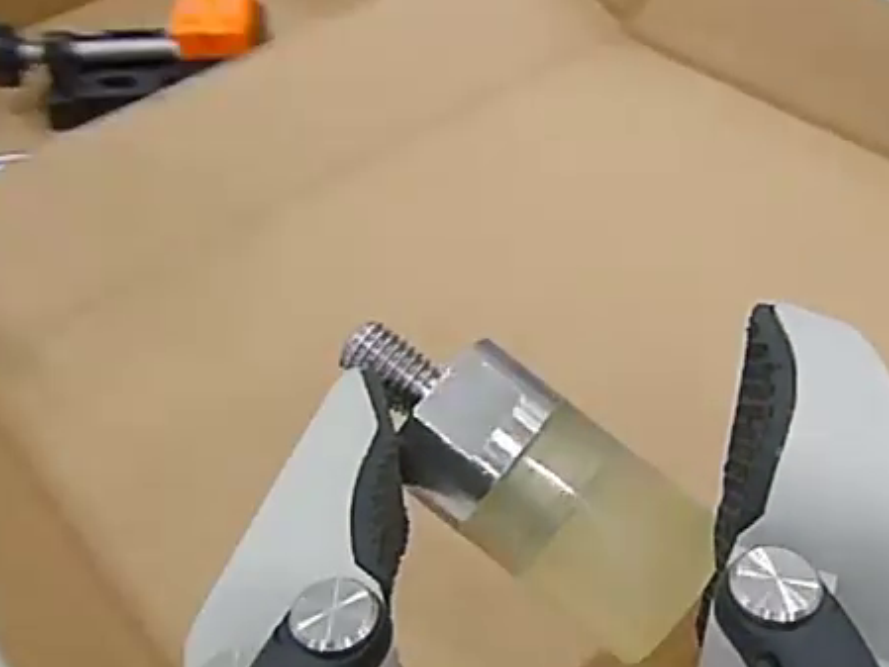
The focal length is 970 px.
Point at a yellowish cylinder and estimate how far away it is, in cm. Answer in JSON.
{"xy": [581, 527], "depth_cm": 12.5}
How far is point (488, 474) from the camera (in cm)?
12.3
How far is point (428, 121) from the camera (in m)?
0.388
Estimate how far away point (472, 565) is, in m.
0.251
